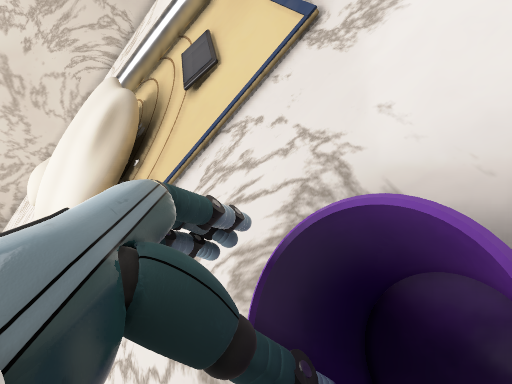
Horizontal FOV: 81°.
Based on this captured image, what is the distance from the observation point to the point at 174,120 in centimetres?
51.3

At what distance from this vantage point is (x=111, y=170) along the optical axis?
0.53 m

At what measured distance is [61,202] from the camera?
541 millimetres

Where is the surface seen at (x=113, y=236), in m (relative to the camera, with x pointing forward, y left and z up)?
(0.076, 0.036, -0.011)

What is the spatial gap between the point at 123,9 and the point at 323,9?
1.31 meters

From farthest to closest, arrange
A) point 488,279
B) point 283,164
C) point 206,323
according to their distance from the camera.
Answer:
point 283,164
point 488,279
point 206,323

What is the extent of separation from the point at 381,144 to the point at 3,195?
6.833 ft

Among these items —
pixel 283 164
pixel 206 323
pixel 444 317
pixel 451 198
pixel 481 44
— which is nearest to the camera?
pixel 206 323

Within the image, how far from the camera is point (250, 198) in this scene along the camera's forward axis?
30.1cm

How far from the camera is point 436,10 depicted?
237 mm

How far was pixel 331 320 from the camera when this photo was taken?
149 mm

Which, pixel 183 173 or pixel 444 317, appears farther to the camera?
pixel 183 173

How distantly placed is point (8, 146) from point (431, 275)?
6.345ft

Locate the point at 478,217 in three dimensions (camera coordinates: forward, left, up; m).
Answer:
(0.161, -0.119, -0.014)

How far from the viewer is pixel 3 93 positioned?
4.506 ft

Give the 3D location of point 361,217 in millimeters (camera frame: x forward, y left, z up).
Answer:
(112, -39, -9)

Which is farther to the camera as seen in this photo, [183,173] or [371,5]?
[183,173]

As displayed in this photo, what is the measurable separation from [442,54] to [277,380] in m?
0.24

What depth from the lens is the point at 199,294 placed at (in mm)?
79

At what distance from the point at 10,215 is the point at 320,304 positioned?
2181mm

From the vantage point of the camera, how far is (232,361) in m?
0.08

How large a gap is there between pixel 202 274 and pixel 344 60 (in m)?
0.27

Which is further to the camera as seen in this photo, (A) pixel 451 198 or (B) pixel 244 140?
(B) pixel 244 140
